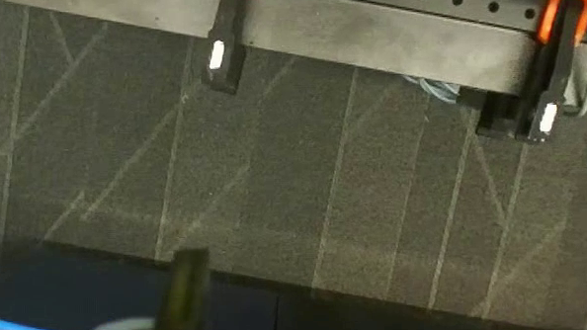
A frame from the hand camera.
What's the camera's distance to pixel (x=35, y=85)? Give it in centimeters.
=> Depth: 134.7 centimeters.
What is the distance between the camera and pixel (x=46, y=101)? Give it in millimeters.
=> Pixel (x=46, y=101) sits about 1352 millimeters away.
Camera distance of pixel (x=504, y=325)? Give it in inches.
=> That's 52.7 inches.
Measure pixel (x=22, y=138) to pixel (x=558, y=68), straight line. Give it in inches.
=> Close to 44.3 inches.
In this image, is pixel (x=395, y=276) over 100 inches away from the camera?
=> No.
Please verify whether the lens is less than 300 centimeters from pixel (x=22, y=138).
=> Yes.
